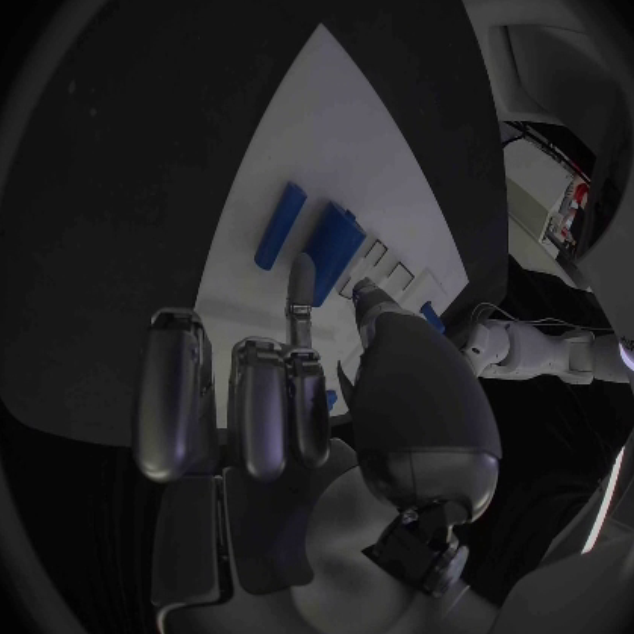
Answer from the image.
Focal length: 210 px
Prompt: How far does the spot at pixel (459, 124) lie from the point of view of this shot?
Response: 13.3 cm.

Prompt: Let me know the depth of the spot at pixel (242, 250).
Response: I'd say 14.0 cm.

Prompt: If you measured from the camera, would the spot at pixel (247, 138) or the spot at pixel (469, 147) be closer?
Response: Looks like the spot at pixel (247, 138).

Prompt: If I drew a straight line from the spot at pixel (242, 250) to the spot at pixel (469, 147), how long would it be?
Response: Estimated: 24.0 cm.

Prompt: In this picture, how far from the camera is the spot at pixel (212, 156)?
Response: Roughly 9.9 cm.

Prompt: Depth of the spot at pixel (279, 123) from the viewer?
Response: The spot at pixel (279, 123) sits about 9.9 cm away.

